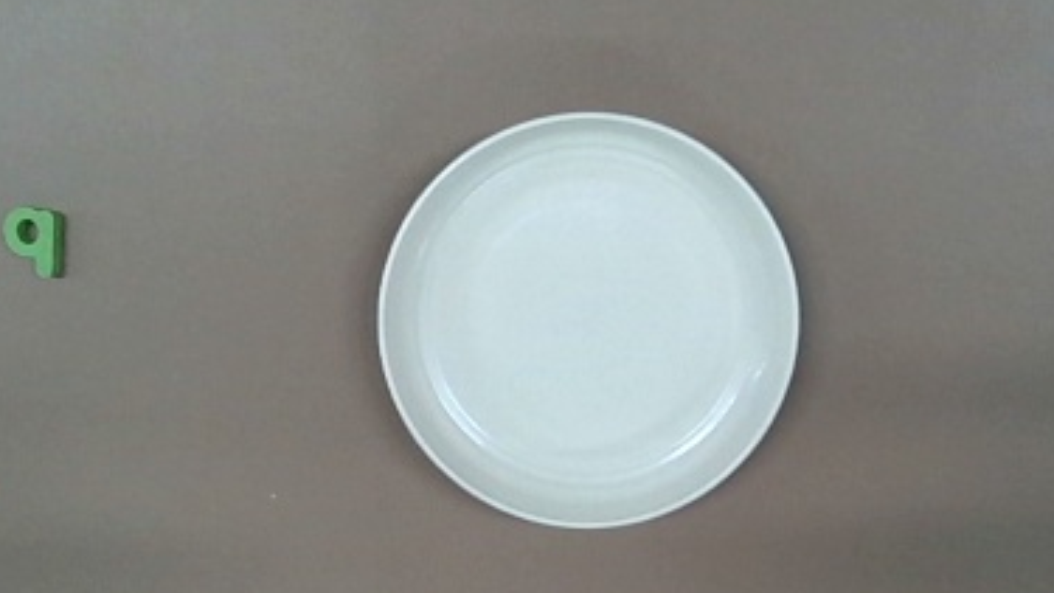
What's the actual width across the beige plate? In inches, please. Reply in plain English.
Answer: My estimate is 7.9 inches.
